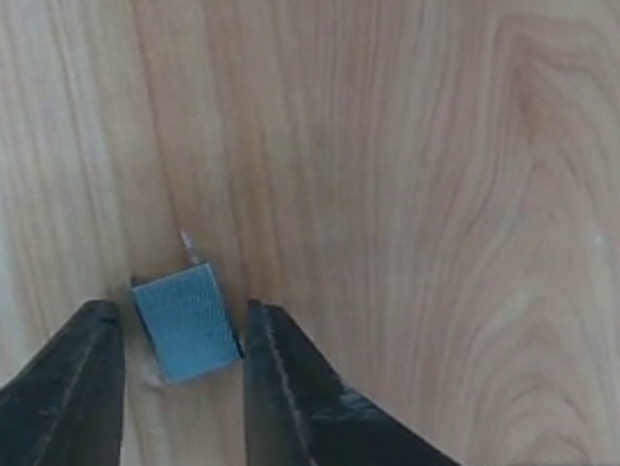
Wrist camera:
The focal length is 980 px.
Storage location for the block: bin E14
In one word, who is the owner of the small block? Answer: Unknown
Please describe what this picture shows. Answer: A small bluish-grey block with a finely ridged top rests on a wood-grain surface between two dark gripper fingers.
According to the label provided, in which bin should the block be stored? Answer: Bin E14
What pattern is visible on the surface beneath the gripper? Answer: The surface displays a wood-grain pattern of streaks and curved lines.
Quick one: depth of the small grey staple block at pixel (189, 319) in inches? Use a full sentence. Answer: The small grey staple block at pixel (189, 319) is at a depth of 5.8 inches.
